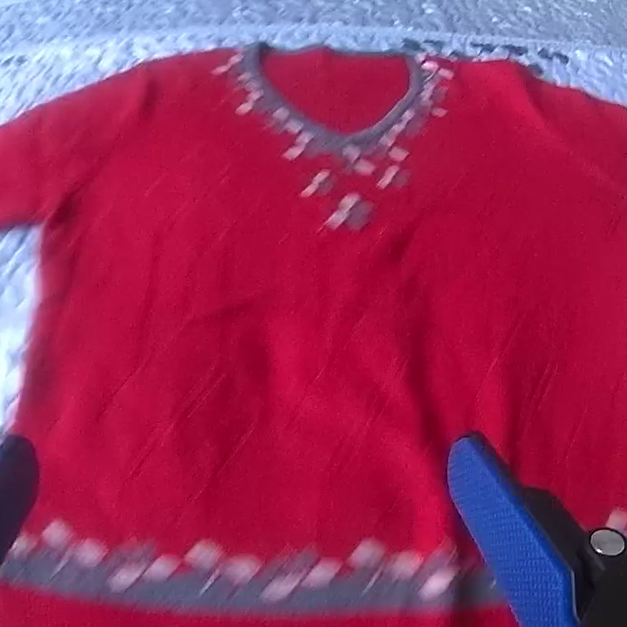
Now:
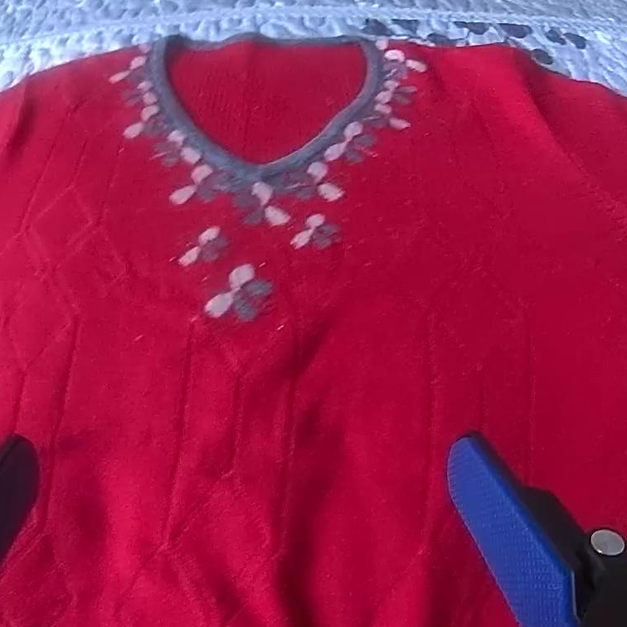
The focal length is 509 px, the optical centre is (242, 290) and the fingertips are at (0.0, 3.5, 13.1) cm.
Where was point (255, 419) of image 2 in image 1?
[375, 286]
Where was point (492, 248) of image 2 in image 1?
[512, 188]
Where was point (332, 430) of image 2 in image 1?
[425, 293]
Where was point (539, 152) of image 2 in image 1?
[537, 132]
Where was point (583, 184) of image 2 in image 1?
[568, 153]
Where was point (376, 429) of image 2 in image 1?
[452, 293]
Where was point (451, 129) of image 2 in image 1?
[476, 116]
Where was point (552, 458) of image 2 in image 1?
[567, 316]
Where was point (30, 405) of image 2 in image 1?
[200, 286]
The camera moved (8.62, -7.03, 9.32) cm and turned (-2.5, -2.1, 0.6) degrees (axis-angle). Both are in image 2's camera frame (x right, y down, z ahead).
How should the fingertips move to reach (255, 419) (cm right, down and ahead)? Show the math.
In image 1: (375, 286)
Lens distortion: small
Corrected for the turn = (375, 286) rotated by (2.5, 2.1, -0.6) degrees = (395, 262)
Shift in y = 262 - 419 = -157 px
Pixels from centre = 262 - 290 = -28 px
Depth = (focal length × move down - pixels from centre × move ahead) / shift = (509 × (-7.03) - (-28) × 9.32) / (-157) = (-3578.27 - (-260.96)) / (-157) = -3317.31 / (-157) = 21.1 cm
Right of the camera ≈ 0.5 cm
Down from the camera ≈ 5.5 cm
From the fingertips = (right, down, depth) - fingertips = (0.5, 5.5, 21.1) - (0.0, 3.5, 13.1) = (0.5, 2.0, 8.0) cm
Is that point where the fingertips would close? no
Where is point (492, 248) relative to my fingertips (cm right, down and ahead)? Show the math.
In image 1: (512, 188)
Lens distortion: too large to triangulate
Estimated depth ≈ 23.4 cm
Right of the camera ≈ 12.6 cm
Down from the camera ≈ -2.1 cm
From the fingertips = (right, down, depth) - fingertips = (12.6, -2.1, 23.4) - (0.0, 3.5, 13.1) = (12.6, -5.6, 10.3) cm
Is that point where the fingertips would close? no
